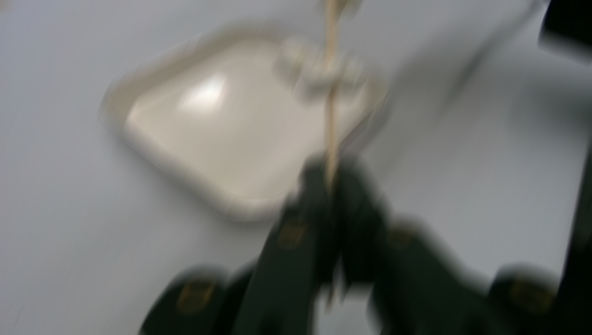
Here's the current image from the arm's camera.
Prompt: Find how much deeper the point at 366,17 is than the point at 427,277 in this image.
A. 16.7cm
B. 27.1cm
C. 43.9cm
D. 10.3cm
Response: B

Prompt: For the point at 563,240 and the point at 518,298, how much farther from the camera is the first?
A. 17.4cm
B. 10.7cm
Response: B

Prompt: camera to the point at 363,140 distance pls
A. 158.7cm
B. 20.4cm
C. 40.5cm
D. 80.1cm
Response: B

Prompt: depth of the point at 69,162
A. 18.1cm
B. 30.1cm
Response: A

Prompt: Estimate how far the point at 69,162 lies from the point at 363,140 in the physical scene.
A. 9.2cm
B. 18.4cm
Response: B

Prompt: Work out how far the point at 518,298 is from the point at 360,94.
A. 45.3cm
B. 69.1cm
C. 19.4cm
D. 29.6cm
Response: C

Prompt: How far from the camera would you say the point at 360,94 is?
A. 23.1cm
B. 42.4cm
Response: A

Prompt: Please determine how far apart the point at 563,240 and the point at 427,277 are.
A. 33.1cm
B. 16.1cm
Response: B

